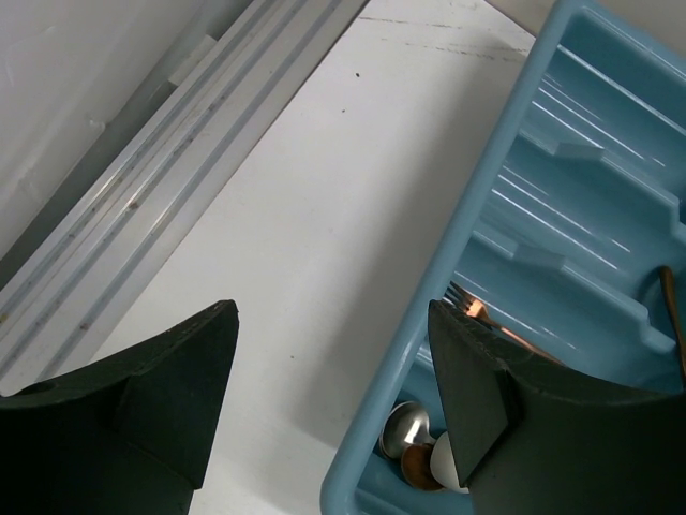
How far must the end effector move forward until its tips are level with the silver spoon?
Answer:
2.9 cm
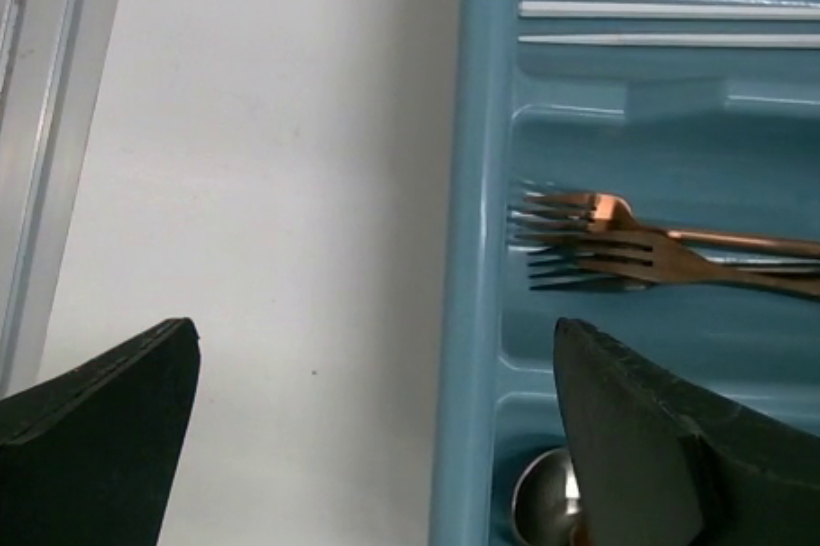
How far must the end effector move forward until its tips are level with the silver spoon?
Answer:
2.9 cm
